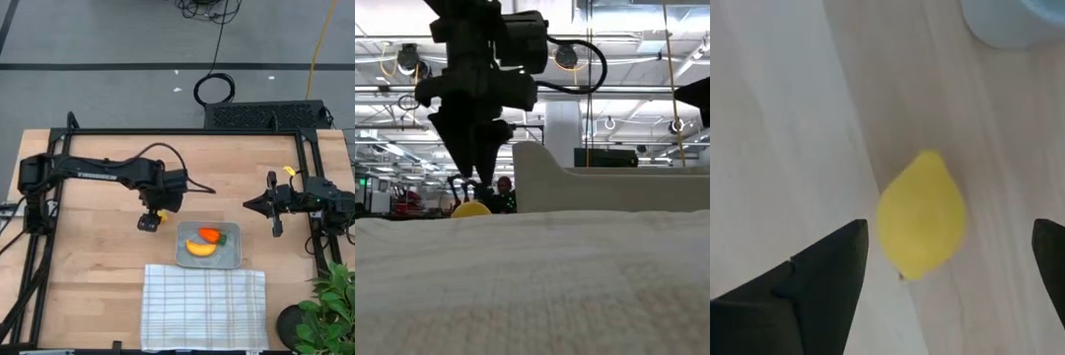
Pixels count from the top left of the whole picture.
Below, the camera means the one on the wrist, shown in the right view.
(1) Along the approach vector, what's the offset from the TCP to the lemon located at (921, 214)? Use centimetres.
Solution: 2.8 centimetres
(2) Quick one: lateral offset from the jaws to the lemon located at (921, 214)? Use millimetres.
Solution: Left by 12 millimetres
